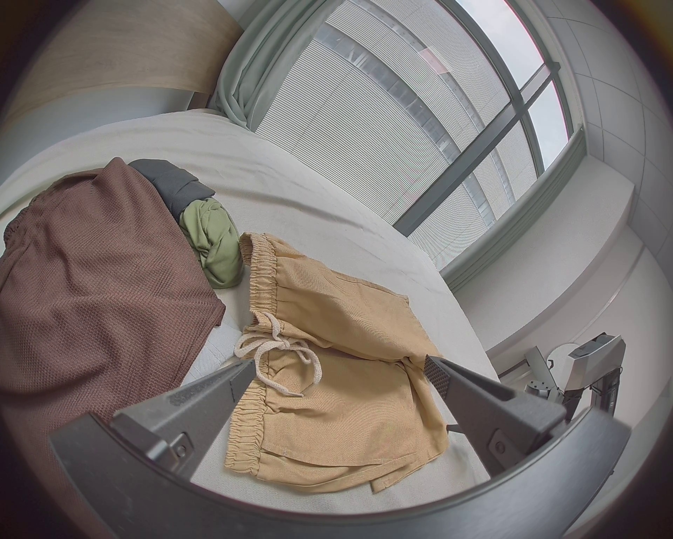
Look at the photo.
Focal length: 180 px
[request] Estimate, in the real 3D scene, the distance from point 354,358 to point 451,141. [mm]
[reply] 1590 mm.
[request] In this picture, how far from the camera is point 305,271? [mm]
[reply] 204 mm.
[request] How far is point 208,339 away from point 495,279? [mm]
[reply] 2353 mm.
[request] How far is point 495,279 from where the picture was taken? [mm]
[reply] 1577 mm.
[request] How much distance separates the camera from point 437,277? [mm]
[reply] 1186 mm.
